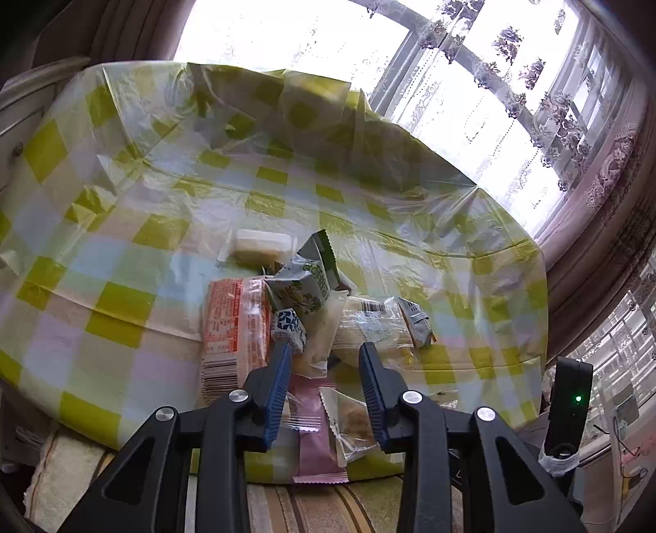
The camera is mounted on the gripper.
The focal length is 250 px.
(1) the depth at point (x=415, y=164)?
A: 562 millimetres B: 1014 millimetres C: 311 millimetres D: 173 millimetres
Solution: A
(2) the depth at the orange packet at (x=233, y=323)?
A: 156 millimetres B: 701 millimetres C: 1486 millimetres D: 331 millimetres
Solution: A
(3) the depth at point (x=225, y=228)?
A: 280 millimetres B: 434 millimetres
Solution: A
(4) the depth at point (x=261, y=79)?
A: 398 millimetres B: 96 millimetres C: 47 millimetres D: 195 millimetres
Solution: A
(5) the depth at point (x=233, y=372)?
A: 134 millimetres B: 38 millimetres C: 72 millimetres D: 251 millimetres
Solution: A
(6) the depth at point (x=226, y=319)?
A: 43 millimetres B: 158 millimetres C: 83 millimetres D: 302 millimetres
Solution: B
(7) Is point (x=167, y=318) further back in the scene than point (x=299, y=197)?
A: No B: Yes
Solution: A
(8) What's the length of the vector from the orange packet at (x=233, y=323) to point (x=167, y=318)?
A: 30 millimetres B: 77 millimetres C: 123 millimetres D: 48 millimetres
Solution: B
